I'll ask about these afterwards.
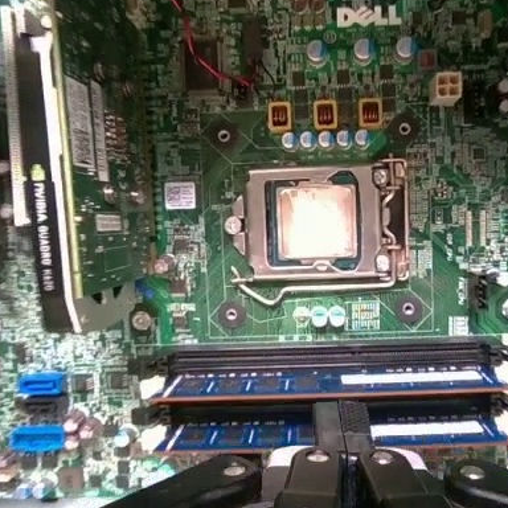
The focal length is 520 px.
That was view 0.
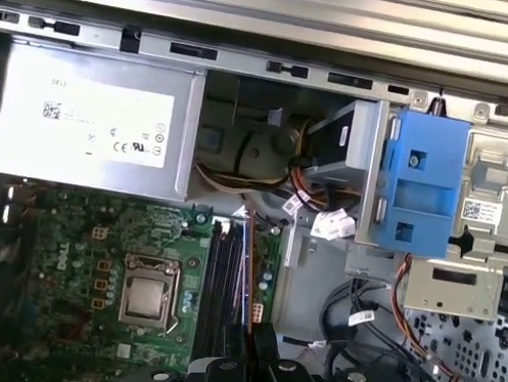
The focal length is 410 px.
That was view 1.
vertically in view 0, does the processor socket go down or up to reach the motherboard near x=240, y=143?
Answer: Up
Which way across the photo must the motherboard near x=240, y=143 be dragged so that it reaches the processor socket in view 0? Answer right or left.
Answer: Right
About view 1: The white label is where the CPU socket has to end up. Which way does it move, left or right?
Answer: Right
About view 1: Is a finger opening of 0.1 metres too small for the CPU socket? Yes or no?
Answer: No
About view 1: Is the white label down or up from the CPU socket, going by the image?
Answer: Up
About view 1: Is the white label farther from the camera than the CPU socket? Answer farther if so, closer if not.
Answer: Closer
